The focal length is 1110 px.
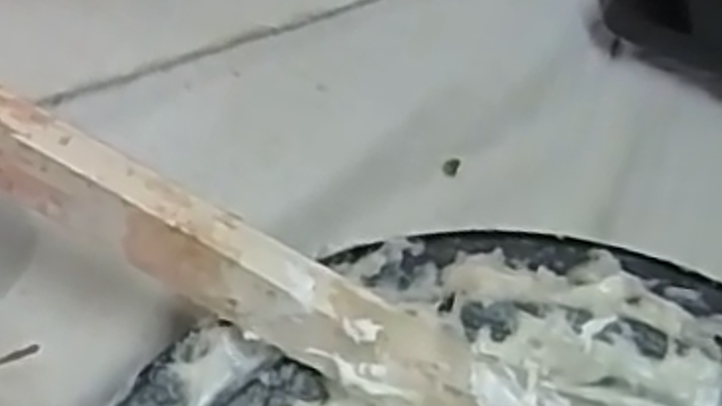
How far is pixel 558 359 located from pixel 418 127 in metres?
0.100

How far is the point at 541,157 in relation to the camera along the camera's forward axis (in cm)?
38.9

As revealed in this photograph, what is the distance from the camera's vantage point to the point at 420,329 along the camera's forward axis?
11.40 inches

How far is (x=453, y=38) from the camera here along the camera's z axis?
0.401m

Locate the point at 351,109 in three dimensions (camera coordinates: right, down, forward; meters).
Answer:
(-0.004, -0.032, 0.386)

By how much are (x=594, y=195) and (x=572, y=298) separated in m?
0.072

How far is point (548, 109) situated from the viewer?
0.397 m

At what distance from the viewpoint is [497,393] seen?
28.5 cm

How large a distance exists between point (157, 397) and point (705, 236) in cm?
19.2

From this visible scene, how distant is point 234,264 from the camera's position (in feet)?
0.928

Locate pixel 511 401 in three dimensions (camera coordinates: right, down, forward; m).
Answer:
(0.036, 0.048, 0.284)

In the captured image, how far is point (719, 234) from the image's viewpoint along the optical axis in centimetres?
38.6

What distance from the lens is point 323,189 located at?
0.376 m

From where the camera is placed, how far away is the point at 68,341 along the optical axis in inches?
13.29

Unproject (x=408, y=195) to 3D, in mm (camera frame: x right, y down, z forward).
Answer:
(15, -3, 378)
